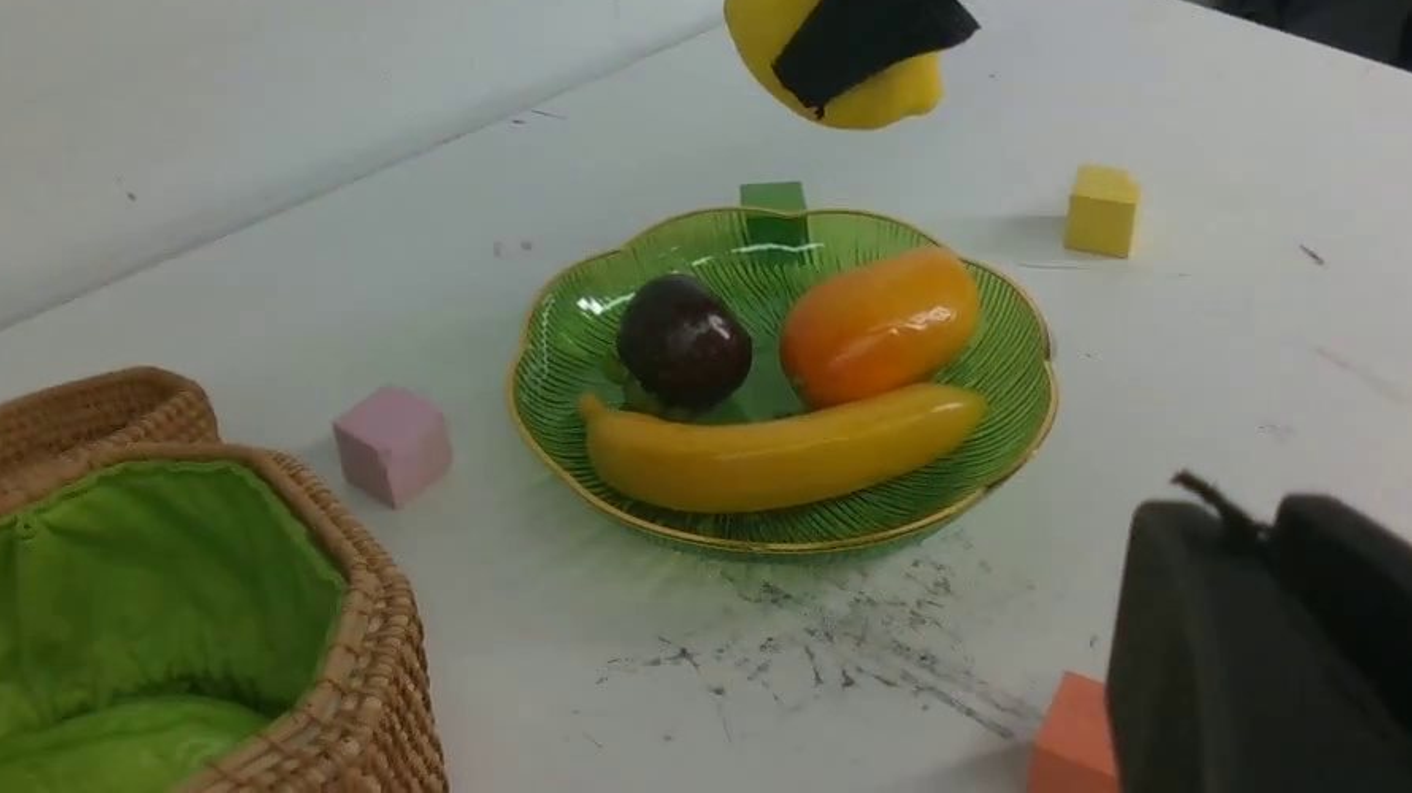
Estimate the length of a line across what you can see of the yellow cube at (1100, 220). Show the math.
Physical size ≈ 4.7 cm
Edge pixels: (1096, 252), (1109, 167)
Size in the image = √((1109 − 1096)² + (252 − 167)²) = 86 px
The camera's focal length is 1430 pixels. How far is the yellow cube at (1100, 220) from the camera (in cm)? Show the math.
Depth = focal length × physical size / size in the image = 1430 × 4.7 / 86 = 78.2 cm
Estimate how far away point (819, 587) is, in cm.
59.1
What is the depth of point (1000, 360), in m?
0.653
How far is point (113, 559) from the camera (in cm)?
49.5
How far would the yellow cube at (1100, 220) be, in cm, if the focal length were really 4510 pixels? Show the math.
Depth = focal length × physical size / size in the image = 4510 × 4.7 / 86 = 246.5 cm
